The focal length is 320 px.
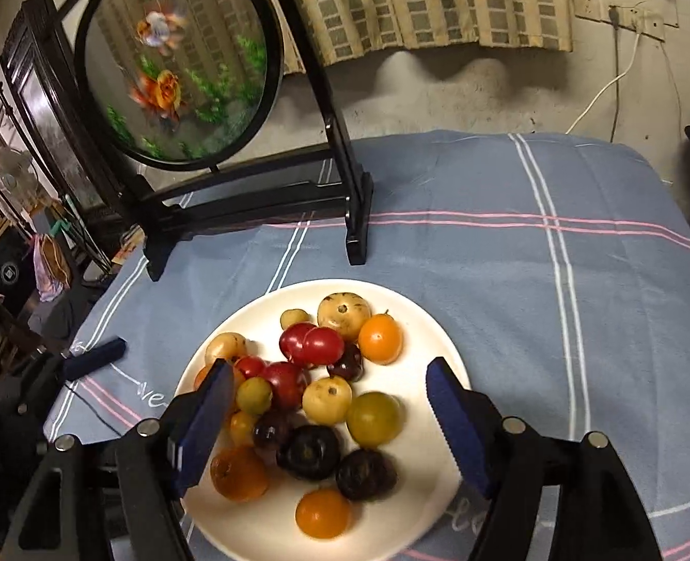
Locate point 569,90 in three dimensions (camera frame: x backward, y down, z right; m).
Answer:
(-0.623, -0.547, 0.661)

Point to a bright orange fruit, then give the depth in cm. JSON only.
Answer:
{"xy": [380, 338], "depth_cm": 24.3}

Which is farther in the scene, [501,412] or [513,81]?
[513,81]

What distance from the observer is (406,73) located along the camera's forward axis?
0.77 metres

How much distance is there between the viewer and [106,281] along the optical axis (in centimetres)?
162.3

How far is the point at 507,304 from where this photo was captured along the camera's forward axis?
0.833 feet

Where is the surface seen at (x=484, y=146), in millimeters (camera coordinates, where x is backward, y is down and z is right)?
(-399, -193, 204)

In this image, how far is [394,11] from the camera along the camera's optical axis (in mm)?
581

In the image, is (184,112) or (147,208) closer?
(184,112)

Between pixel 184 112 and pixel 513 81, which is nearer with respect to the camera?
pixel 184 112

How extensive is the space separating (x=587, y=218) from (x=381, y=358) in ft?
0.90

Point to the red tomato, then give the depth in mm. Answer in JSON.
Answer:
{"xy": [323, 345], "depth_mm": 243}

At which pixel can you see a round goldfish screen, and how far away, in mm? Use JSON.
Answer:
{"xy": [181, 66], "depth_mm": 257}

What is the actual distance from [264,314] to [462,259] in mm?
204

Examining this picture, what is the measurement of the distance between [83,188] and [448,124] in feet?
5.67

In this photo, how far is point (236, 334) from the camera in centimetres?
27.9

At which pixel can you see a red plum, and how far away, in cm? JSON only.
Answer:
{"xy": [296, 343], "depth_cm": 25.5}

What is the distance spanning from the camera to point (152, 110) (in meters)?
0.30

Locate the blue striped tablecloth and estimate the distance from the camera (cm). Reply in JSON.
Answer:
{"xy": [517, 273], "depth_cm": 26.7}

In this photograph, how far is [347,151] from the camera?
32.5cm

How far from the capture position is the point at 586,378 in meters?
0.19

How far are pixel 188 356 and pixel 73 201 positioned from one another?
5.823 feet
